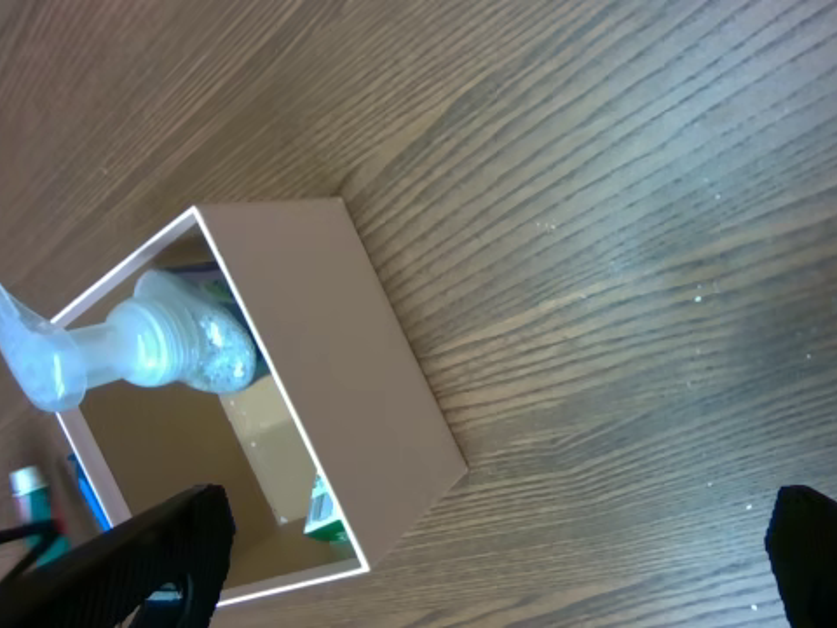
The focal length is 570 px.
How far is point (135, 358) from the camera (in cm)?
25.1
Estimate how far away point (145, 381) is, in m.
0.262
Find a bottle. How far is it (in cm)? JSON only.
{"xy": [170, 339], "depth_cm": 25.5}
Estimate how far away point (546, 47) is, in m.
0.279
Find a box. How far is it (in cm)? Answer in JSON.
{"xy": [344, 398], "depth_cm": 28.5}
